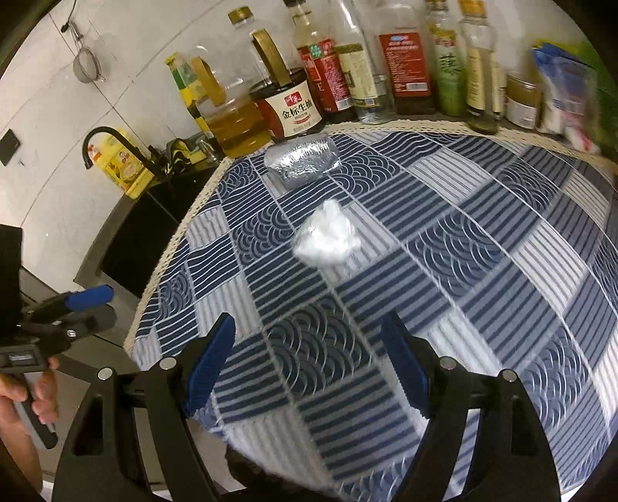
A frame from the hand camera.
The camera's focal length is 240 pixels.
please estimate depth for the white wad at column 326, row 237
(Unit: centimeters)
~19 cm.

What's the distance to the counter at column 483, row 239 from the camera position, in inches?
~7 in.

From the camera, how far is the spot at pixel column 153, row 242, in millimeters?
~672 mm.

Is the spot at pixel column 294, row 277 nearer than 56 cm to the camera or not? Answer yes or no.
Yes.

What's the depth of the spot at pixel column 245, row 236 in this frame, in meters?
~0.29 m.

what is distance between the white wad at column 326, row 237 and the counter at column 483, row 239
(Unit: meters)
~0.14 m.

